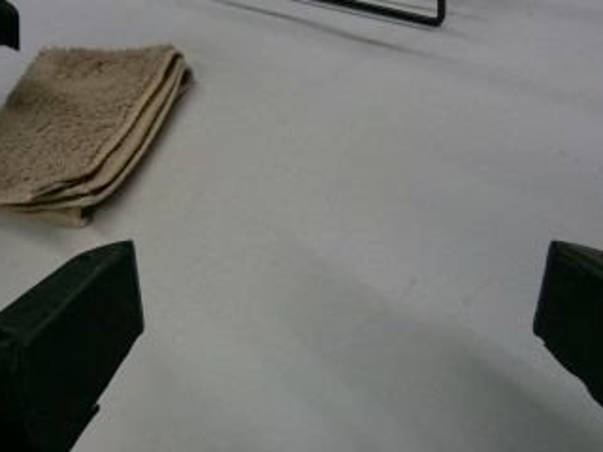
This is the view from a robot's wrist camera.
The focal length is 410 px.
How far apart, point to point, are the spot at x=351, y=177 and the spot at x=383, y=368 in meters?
about 0.082 m
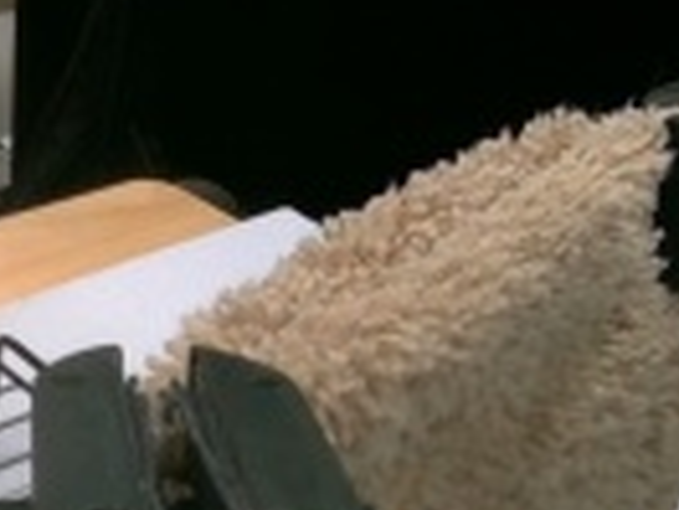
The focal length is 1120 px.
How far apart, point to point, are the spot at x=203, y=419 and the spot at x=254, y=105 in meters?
about 1.543 m
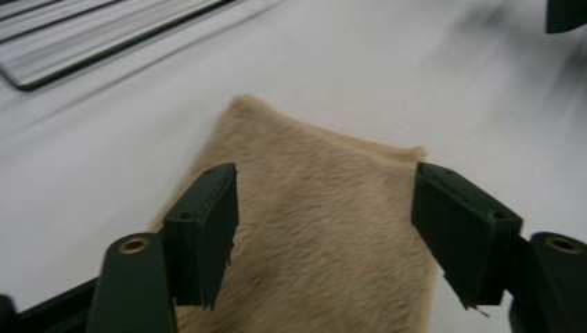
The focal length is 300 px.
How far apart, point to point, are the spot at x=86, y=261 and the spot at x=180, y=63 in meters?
about 0.139 m
